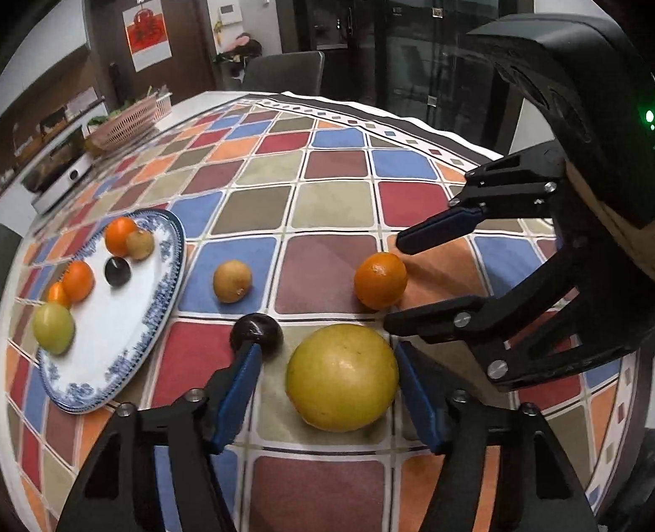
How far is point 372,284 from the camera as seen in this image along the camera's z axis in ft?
0.449

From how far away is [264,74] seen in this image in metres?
0.625

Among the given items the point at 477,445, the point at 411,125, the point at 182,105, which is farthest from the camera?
the point at 182,105

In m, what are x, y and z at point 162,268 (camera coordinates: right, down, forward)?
(-0.131, 0.000, 0.175)

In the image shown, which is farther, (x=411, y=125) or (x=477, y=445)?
(x=411, y=125)

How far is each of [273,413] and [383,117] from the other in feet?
1.394

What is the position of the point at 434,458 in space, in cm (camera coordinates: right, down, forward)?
(5.5, 9.6, 9.4)

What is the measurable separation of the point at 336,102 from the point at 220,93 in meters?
0.589

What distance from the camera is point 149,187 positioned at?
11.41 inches

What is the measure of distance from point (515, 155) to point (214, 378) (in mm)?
199

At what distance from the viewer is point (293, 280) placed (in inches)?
6.72

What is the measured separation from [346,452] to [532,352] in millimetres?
95

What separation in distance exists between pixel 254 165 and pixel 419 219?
198 millimetres

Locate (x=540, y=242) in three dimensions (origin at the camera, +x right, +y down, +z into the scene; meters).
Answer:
(0.201, -0.025, 0.182)

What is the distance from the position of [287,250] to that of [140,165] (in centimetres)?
40.9

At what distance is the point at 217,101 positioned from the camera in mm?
613

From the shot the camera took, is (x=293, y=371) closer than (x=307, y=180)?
Yes

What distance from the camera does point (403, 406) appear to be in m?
0.115

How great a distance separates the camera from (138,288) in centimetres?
17.3

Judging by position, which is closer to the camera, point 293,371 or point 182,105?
point 293,371

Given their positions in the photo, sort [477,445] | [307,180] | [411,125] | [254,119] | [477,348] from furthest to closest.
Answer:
1. [254,119]
2. [411,125]
3. [307,180]
4. [477,348]
5. [477,445]

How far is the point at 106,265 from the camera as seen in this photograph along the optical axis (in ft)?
0.540

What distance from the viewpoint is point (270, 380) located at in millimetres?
129
